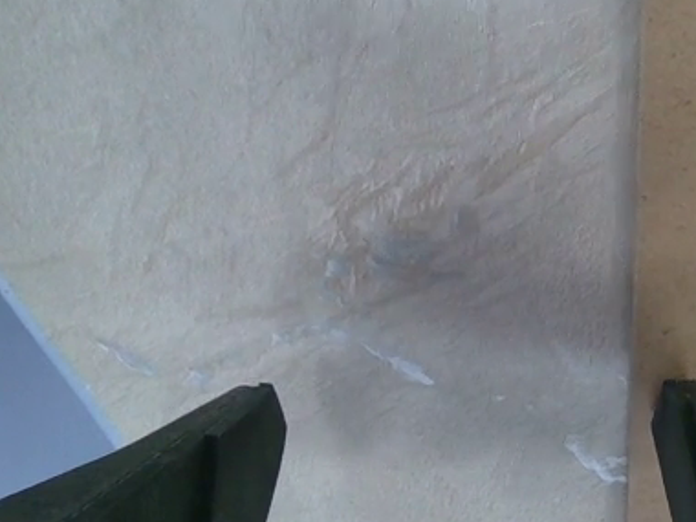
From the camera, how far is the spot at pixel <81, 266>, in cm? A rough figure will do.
approx. 18 centimetres
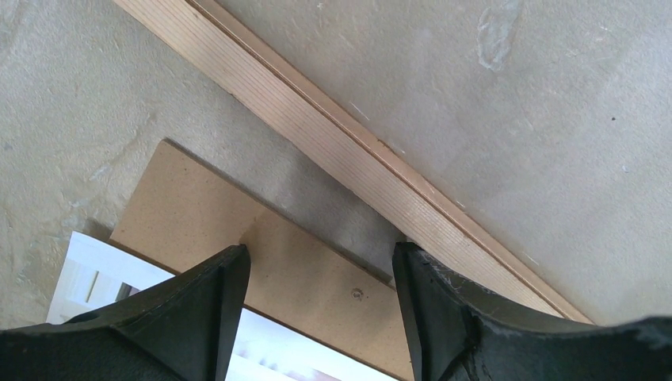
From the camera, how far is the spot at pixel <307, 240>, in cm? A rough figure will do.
approx. 15 centimetres
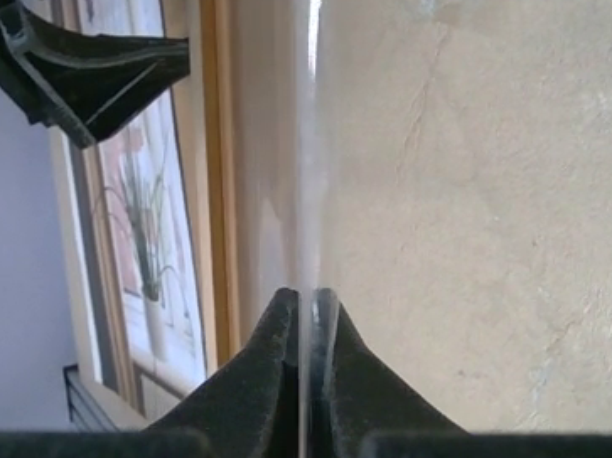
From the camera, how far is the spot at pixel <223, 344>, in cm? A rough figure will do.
approx. 42 centimetres
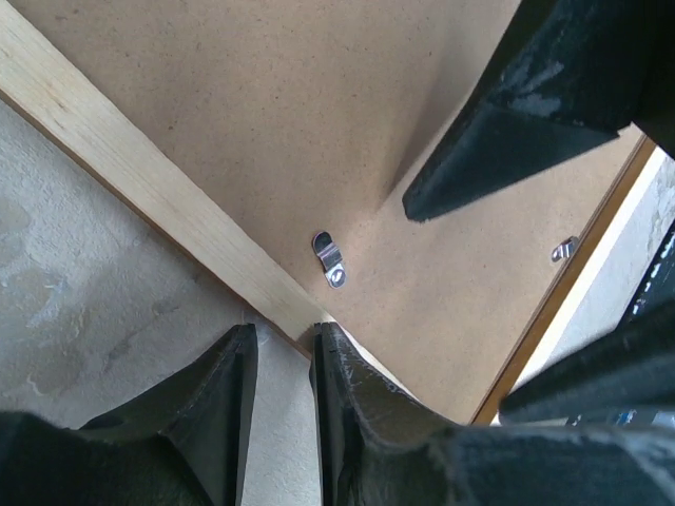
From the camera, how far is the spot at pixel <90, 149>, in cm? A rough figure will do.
approx. 10 centimetres
